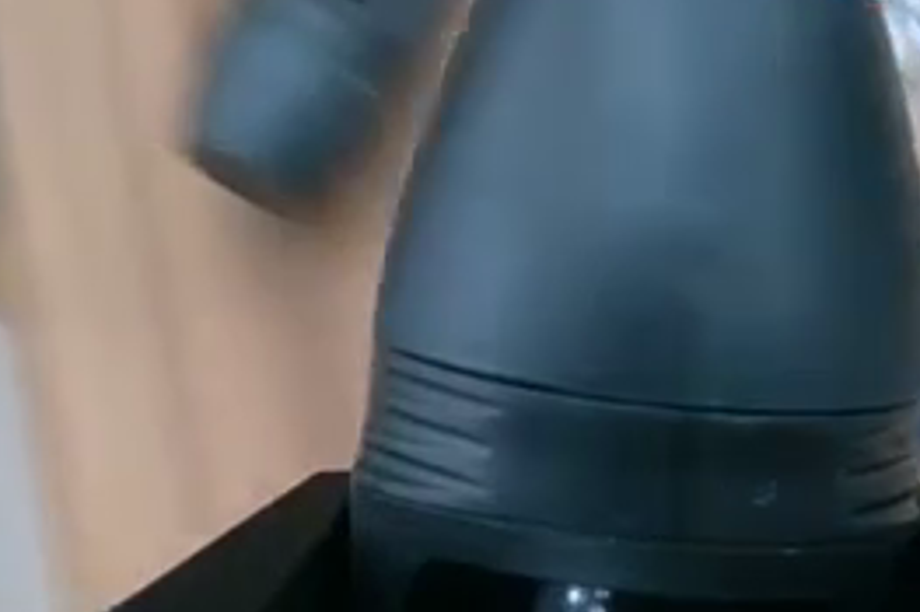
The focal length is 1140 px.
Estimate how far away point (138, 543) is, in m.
0.274
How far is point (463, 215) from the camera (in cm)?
8.4
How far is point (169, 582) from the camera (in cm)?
8.2
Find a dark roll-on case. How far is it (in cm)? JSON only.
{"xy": [645, 361], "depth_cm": 7.8}
